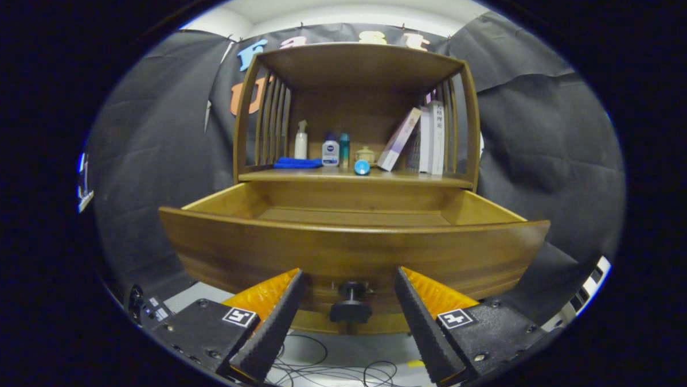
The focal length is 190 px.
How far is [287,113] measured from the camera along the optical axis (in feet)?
2.04

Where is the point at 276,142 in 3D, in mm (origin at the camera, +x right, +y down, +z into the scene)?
(-234, -201, 588)

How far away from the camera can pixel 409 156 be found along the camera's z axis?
624 millimetres

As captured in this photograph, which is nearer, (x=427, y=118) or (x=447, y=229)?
(x=447, y=229)

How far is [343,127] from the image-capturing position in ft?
2.17

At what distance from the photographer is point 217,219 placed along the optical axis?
136 millimetres

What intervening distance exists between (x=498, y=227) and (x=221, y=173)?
1277 mm

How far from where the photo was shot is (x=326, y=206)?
45.4 centimetres

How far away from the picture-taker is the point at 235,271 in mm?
148

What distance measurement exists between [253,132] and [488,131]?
1320 millimetres

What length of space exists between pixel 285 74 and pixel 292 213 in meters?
0.52

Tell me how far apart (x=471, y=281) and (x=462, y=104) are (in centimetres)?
105.4

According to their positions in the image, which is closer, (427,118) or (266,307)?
(266,307)

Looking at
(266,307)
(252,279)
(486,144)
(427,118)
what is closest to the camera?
(266,307)

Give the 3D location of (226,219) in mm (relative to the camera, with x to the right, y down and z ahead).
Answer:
(-103, 25, 136)

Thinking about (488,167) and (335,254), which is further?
(488,167)

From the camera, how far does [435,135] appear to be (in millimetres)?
474

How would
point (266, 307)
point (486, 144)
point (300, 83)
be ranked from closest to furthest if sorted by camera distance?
point (266, 307) → point (300, 83) → point (486, 144)

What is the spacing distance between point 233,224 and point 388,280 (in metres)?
0.14

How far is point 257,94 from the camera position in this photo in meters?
0.86

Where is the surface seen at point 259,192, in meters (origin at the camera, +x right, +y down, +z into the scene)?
(-0.204, -0.004, 0.415)

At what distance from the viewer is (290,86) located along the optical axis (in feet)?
1.87

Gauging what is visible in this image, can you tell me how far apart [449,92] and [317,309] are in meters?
0.65
